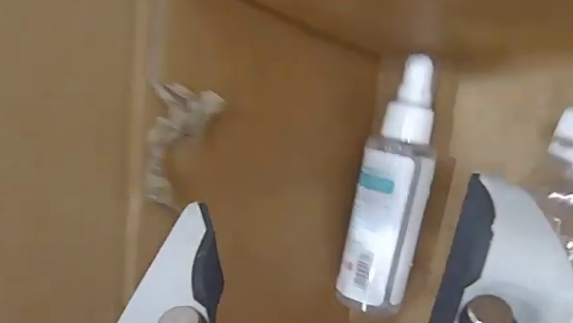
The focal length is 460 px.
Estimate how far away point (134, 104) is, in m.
0.164
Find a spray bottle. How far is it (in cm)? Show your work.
Pixel: (388, 204)
Endpoints: (359, 175), (430, 190)
Span in the image = sqrt((430 - 359)^2 + (190 - 175)^2) = 73 px
Real span: about 4.0 cm
Distance = focal length * real span / span in the image = 460 * 4.0 / 73 = 25.2 cm
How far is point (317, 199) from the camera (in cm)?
25.0
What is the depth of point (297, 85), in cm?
22.1
